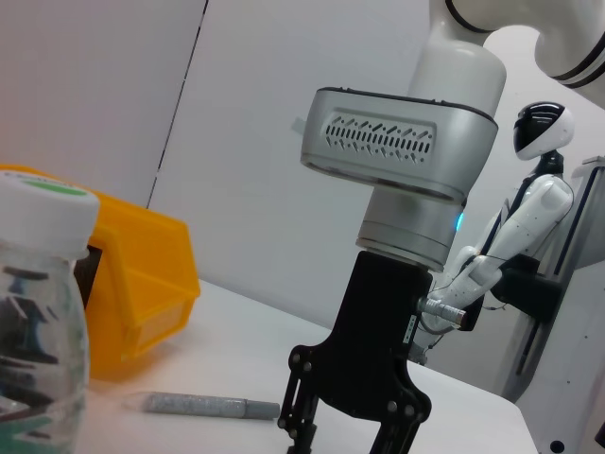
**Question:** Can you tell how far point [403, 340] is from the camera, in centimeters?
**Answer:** 35 centimeters, roughly.

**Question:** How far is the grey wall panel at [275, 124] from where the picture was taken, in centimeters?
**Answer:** I'd say 86 centimeters.

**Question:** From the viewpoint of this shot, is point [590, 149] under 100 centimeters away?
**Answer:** No.

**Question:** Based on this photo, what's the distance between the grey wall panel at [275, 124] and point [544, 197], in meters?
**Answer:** About 1.27 meters, straight-line.

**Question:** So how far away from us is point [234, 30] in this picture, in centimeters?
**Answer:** I'd estimate 86 centimeters.

